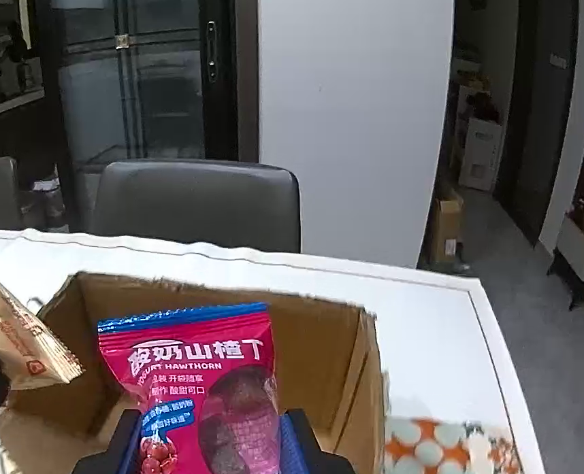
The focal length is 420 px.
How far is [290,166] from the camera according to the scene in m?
1.41

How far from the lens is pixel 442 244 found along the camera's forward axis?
4.901ft

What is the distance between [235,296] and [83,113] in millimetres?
1520

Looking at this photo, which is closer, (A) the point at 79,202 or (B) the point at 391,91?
(B) the point at 391,91

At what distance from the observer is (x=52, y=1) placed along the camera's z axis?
1.25m

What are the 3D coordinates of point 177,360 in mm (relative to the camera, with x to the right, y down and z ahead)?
(-32, 35, 111)

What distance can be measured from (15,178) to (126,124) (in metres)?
0.77

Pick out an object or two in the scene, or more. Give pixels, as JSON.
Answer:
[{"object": "blue top strip", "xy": [186, 318]}, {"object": "box", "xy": [357, 384]}]

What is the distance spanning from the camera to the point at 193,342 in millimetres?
117

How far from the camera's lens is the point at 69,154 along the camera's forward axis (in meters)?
1.55

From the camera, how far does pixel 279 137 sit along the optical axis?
4.493 feet

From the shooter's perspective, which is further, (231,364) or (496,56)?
(496,56)

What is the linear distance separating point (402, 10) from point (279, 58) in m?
0.42

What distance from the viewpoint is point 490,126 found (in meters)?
3.14

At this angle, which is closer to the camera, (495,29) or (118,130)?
(118,130)

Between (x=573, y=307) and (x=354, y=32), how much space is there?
1821 millimetres

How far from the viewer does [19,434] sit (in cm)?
17.9

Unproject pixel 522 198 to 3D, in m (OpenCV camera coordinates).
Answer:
(1.761, -0.352, 2.851)
